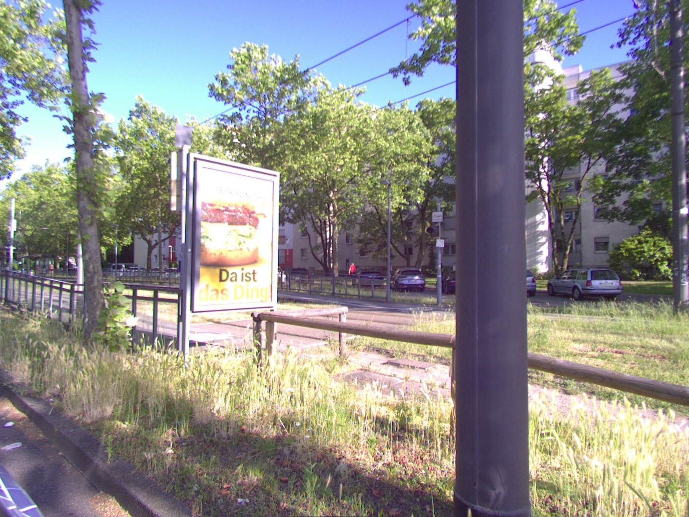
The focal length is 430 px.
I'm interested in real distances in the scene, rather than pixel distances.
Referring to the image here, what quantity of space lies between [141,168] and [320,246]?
85.2ft

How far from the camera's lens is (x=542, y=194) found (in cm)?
3223

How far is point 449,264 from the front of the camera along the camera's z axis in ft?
152

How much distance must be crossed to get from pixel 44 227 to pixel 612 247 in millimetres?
64445

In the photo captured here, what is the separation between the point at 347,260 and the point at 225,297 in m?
47.9

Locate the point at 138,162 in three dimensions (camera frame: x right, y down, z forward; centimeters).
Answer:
(-1362, -613, 2800)

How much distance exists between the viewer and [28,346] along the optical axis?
653cm

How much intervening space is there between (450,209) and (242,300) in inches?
1401

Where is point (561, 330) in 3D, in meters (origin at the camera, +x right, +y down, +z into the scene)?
(4.55, 1.47, 9.14)

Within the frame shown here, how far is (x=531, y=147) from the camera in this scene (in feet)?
6.45

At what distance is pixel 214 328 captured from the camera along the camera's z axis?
9.55 m

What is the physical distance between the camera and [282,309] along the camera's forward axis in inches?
198

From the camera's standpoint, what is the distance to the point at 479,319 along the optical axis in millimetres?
11113

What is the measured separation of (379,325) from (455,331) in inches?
85.9

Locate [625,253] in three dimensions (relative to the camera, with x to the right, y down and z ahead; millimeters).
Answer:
(21260, -372, 33070)

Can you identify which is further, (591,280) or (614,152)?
(614,152)

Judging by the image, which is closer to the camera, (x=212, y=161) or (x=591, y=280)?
(x=212, y=161)

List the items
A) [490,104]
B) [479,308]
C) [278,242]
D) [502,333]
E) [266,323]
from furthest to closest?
[479,308] → [266,323] → [502,333] → [278,242] → [490,104]

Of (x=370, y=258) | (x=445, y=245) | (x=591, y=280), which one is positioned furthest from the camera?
(x=370, y=258)

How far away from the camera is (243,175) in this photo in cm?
585

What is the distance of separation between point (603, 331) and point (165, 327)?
9.49 metres

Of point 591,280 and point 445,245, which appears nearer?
point 591,280

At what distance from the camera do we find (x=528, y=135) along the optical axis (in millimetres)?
1939
